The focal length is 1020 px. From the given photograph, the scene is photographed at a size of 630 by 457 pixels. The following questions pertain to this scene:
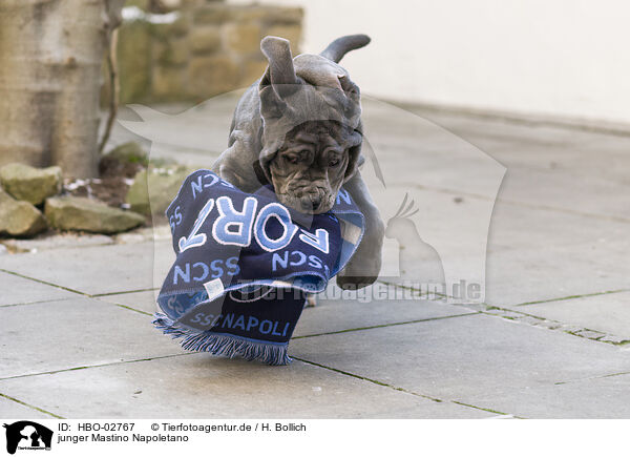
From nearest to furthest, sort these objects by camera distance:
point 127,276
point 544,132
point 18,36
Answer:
point 127,276 → point 18,36 → point 544,132

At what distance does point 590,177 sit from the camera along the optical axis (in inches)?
356

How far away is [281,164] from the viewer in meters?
4.29

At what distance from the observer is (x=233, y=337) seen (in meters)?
4.36

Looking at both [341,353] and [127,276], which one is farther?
[127,276]

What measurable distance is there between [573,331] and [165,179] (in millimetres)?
3140

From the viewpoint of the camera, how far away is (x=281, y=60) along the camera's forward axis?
13.6 feet

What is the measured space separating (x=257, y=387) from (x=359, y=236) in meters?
0.89

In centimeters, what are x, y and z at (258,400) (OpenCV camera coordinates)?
(-22, 67, 398)

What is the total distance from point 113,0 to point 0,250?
7.62 ft

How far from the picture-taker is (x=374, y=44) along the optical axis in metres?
13.5

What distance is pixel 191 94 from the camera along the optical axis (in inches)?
535

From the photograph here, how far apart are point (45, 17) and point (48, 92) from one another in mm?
536

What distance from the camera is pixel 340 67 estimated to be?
450 centimetres

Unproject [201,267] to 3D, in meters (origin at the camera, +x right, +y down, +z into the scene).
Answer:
(-0.46, 0.16, 4.16)

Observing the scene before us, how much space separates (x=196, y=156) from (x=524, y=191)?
2990mm

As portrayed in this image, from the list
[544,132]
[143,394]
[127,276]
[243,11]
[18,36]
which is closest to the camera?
[143,394]

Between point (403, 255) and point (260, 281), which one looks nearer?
point (260, 281)

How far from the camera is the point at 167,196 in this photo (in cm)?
657

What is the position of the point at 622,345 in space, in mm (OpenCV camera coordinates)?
(1425, 541, 4754)

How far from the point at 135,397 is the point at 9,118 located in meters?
3.96

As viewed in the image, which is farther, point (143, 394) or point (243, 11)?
point (243, 11)

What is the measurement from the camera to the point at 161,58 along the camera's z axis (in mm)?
13391
